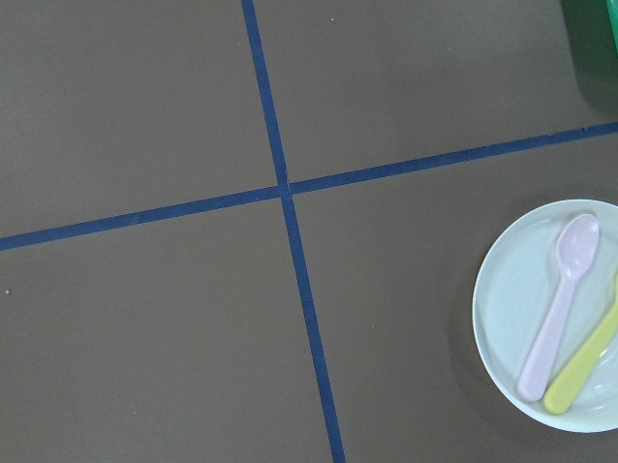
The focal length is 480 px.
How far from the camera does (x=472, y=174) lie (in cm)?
39.7

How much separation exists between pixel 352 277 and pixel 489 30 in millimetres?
252

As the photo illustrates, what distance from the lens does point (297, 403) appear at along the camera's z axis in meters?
0.39

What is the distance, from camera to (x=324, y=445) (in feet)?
1.26

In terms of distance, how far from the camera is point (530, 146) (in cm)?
40.1

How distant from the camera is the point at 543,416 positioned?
37.3cm

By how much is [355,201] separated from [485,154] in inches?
4.78

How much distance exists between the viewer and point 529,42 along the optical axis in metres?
0.41

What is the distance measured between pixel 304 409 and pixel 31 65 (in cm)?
36.3

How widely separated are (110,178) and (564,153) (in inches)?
15.29

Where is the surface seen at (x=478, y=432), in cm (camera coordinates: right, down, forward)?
(14.0, 16.7, 38.1)

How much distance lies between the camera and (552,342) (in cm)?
38.0

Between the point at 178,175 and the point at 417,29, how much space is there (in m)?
0.24

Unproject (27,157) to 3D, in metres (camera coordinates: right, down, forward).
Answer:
(-0.228, -0.060, 0.404)

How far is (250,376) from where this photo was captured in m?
0.39

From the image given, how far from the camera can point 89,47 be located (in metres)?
0.41

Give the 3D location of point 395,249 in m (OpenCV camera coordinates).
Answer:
(0.073, 0.015, 0.393)

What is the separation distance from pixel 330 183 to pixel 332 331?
0.12 meters
